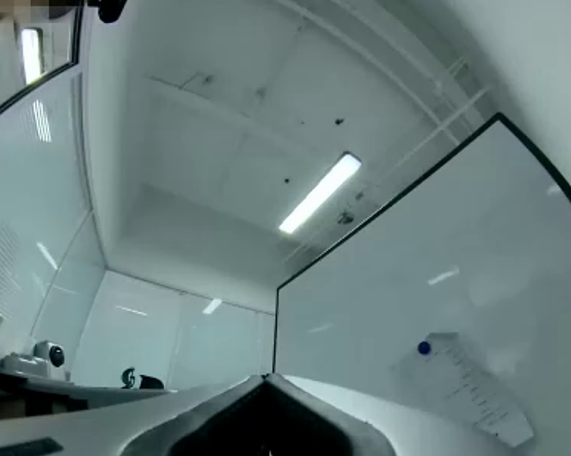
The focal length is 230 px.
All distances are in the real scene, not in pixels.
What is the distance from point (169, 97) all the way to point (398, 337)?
2903 millimetres

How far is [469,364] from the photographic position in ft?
1.177

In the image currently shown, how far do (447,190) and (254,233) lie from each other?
142.95 inches

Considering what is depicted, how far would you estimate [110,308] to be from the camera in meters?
2.370

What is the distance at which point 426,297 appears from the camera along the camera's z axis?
52.4 cm

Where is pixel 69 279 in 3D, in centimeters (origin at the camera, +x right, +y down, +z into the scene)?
(-200.2, 41.4, 158.6)

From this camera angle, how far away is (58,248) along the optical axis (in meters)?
1.333

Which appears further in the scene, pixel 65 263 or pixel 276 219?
pixel 276 219

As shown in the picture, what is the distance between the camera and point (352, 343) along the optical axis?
2.193ft

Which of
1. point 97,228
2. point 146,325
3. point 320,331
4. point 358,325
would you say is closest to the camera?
point 358,325

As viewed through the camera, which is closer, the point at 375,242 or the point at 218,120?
the point at 375,242

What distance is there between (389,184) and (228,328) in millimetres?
2962

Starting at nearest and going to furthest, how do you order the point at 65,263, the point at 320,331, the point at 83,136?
the point at 320,331, the point at 83,136, the point at 65,263

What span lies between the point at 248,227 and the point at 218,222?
555 millimetres

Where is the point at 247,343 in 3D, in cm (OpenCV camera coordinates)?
(-54.5, 167.8, 304.9)

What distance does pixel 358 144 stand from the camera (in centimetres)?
274.3

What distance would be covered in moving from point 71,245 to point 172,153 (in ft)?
5.852

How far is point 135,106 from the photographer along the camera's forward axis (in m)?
1.916

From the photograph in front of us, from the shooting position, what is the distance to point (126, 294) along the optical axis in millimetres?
2588

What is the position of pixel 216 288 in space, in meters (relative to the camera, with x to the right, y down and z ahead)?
(-1.039, 0.903, 3.287)

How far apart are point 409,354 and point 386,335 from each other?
90 millimetres

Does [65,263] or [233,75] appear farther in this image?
[233,75]

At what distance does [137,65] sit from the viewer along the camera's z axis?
157.4 cm
